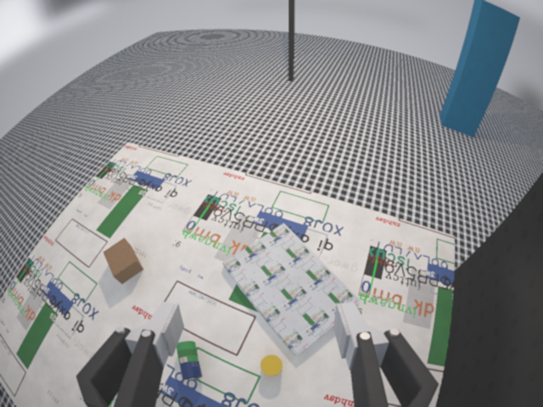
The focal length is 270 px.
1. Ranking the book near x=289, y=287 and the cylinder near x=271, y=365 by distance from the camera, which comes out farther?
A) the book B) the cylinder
A
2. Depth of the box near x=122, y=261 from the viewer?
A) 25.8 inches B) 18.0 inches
B
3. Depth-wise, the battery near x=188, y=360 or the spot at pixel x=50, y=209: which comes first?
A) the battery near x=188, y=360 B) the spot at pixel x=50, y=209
A
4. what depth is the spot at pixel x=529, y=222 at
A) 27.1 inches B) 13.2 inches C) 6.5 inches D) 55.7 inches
B
